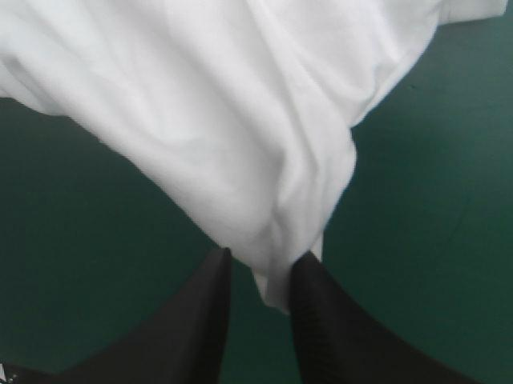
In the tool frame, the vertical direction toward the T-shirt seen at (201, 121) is up.
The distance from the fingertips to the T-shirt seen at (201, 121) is 6.4 centimeters.
